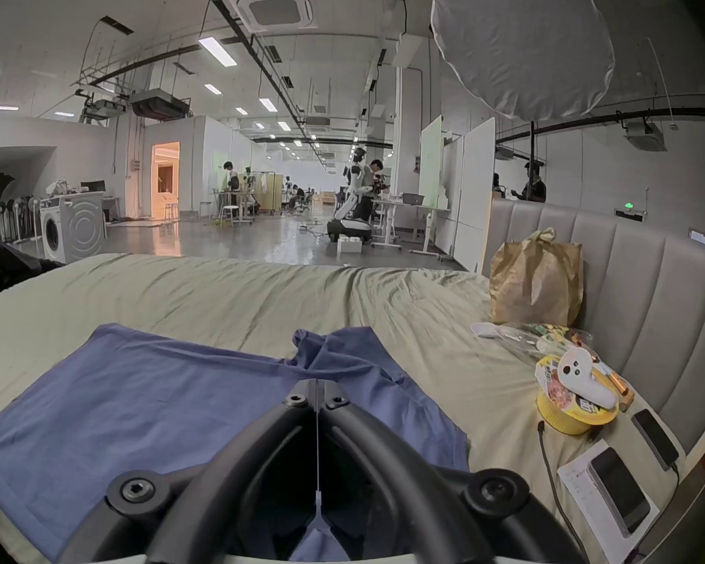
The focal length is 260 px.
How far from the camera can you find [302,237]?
4399 mm

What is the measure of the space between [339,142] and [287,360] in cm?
723.1

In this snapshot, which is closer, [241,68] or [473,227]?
[473,227]

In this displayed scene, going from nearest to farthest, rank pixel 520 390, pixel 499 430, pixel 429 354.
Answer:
pixel 499 430, pixel 520 390, pixel 429 354

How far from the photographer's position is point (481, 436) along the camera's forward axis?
31.1 cm

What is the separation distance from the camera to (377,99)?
5.969 metres

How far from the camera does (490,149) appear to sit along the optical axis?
2259 mm

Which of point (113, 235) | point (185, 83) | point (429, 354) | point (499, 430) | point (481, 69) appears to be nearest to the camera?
point (499, 430)

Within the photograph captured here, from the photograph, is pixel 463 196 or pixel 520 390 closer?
pixel 520 390

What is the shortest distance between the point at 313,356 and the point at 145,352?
32.4 cm

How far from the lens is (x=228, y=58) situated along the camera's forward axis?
316.4 cm

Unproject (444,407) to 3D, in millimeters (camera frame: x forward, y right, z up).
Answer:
(369, 149, -197)

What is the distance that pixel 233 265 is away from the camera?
0.940m

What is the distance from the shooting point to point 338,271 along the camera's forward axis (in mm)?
982

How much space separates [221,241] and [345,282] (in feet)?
11.759

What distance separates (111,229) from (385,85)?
781.7 centimetres

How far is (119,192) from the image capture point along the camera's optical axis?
15.649ft

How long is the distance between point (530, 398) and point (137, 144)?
865.1cm

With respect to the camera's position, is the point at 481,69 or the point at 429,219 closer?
the point at 481,69

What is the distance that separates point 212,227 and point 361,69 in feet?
18.041

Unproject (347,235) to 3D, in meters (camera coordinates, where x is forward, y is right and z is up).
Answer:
(3.923, -0.063, 0.707)

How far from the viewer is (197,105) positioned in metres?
5.328

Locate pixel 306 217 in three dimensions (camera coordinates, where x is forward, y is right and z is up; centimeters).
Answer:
(643.9, -115.4, 166.0)
